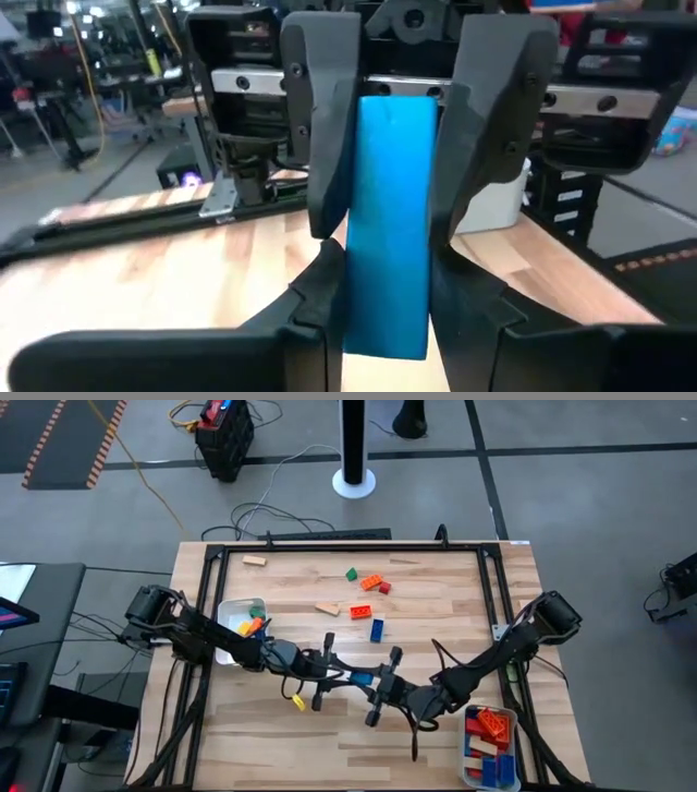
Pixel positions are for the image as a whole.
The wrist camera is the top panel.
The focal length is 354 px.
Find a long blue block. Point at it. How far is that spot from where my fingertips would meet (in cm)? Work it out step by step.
Where the fingertips would meet: pixel (384, 261), depth ≈ 11.0 cm
Long blue block: pixel (389, 224), depth ≈ 10.0 cm
Ahead = object depth - fingertip depth = 10.0 - 11.0 = -1.0 cm
Right of the fingertips ≈ 0.1 cm
Down from the fingertips ≈ -1.2 cm
Total distance = sqrt(ahead^2 + right^2 + down^2) = sqrt((-1.0)^2 + 0.1^2 + (-1.2)^2) = 1.6 cm
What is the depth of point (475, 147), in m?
0.090
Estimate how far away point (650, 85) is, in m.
0.124
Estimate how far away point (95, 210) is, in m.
0.649
